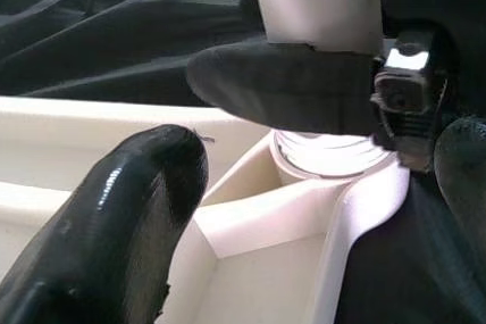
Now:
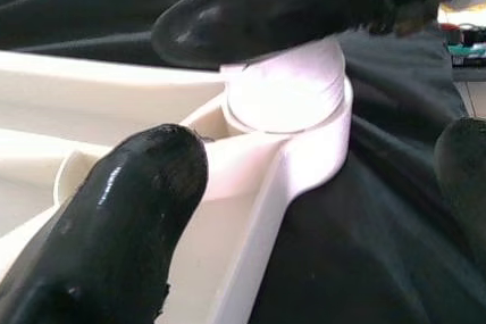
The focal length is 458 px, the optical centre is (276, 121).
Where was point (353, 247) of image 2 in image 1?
[429, 287]
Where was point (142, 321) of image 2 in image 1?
on the gripper
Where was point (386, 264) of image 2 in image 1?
[468, 306]
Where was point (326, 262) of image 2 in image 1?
[401, 306]
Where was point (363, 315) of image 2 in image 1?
out of view
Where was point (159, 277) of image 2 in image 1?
on the gripper
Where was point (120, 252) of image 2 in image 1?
on the gripper
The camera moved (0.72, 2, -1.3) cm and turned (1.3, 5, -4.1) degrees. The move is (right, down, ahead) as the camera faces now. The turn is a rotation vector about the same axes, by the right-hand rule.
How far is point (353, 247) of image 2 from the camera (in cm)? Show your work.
Match in image 1: (429, 287)
Lens distortion: small
Without the rotation = (429, 287) rotated by (-1.3, -5, 4.1) degrees = (375, 304)
Parallax in y = 304 - 247 = 57 px
Pixels from centre = 304 - 121 = 183 px
Depth = (focal length · move down - pixels from centre · move ahead) / parallax = (458 · 2 - 183 · (-1.3)) / 57 = (916 - (-237.9)) / 57 = 1153.9 / 57 = 20.2 cm
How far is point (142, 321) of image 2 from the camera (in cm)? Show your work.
Match in image 1: it moves with the camera, so can't triangulate
Depth ≈ 6.7 cm
